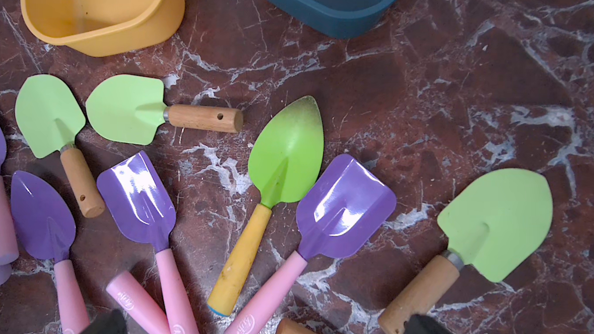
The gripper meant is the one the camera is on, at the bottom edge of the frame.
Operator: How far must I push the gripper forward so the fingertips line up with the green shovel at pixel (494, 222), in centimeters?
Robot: 15.9 centimeters.
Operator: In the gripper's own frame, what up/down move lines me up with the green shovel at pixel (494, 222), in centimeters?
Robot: Down by 8.4 centimeters.
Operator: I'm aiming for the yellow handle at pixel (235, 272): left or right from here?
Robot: Left.
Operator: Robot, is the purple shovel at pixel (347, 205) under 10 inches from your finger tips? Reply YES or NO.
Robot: YES.
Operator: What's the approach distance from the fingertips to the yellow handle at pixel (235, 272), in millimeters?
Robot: 143 millimeters.
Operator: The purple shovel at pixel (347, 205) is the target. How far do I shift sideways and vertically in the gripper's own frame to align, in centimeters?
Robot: Right by 7.9 centimeters and down by 7.9 centimeters.
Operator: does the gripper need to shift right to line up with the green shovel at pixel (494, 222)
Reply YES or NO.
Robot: YES.
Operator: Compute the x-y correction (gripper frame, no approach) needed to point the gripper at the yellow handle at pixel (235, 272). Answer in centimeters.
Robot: Left by 2.7 centimeters and down by 12.7 centimeters.
